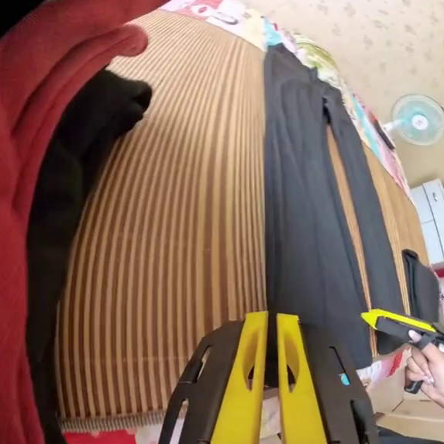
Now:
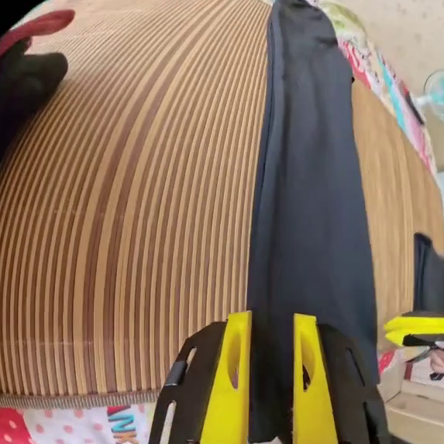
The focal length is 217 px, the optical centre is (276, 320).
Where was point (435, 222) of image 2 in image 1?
[415, 236]
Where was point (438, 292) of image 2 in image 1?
[429, 299]
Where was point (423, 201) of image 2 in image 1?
[403, 221]
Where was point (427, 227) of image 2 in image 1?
[410, 242]
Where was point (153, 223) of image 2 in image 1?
[242, 262]
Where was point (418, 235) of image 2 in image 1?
[405, 252]
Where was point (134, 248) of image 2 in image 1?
[233, 281]
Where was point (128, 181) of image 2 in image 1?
[220, 229]
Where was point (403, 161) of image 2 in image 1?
[384, 190]
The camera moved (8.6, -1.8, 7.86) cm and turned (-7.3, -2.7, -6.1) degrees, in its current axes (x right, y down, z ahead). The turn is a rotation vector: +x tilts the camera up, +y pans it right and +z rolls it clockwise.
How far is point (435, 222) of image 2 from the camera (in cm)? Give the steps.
Same point in image 1: (415, 236)
Lens distortion: too large to triangulate
Depth: about 70.5 cm
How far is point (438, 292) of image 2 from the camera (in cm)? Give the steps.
Same point in image 1: (429, 299)
Lens distortion: too large to triangulate
Depth: about 59.7 cm
